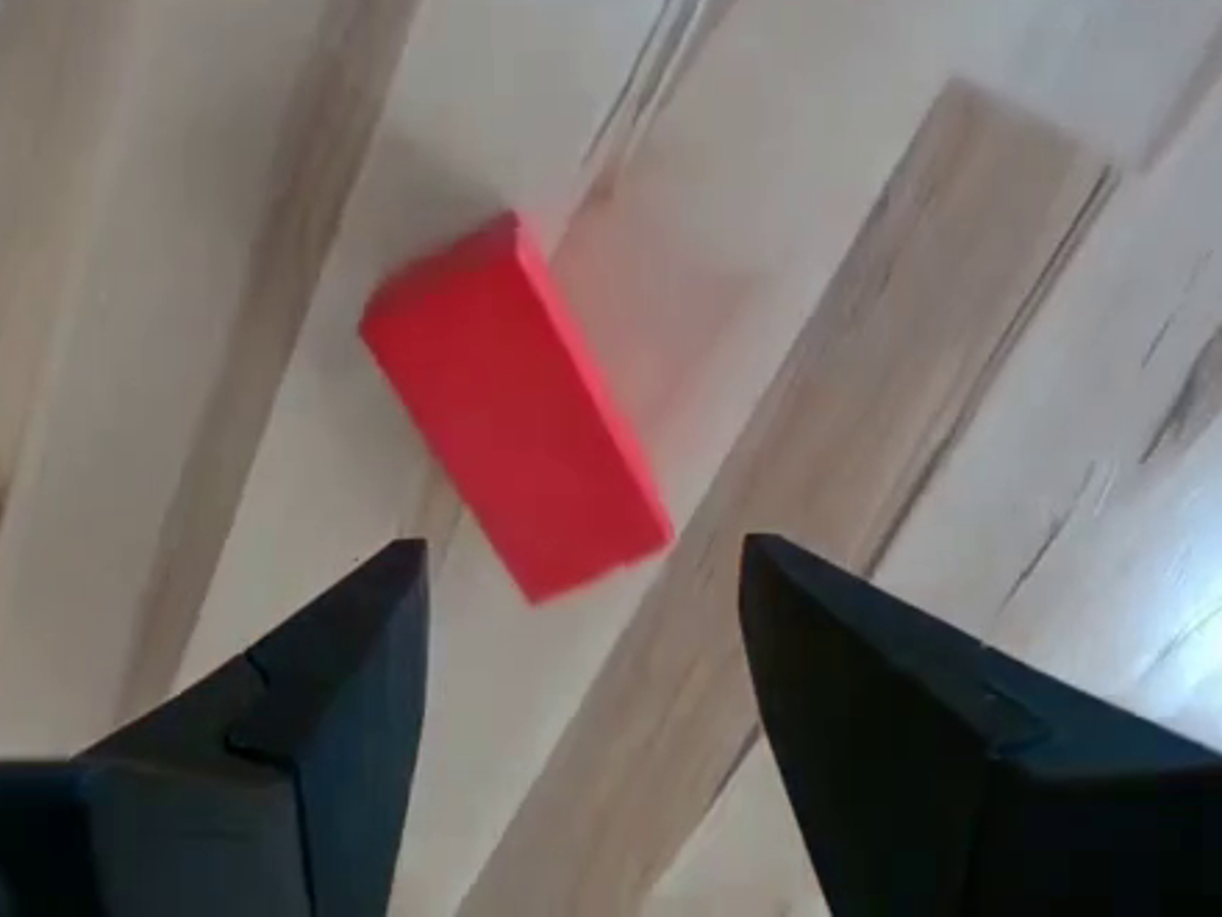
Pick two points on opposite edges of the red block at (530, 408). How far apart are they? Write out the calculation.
Real span ≈ 3.0 cm
Edges: (435, 457), (598, 374)
Span in the image = √((598 - 435)² + (457 - 374)²) = 183 px
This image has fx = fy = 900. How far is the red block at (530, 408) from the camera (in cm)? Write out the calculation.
Distance = focal length × real span / span in the image = 900 × 3.0 / 183 = 14.8 cm
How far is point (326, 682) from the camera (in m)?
0.069
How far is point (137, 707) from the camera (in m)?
0.210
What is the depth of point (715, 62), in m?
0.154
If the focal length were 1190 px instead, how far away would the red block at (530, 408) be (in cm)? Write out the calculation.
Distance = focal length × real span / span in the image = 1190 × 3.0 / 183 = 19.5 cm
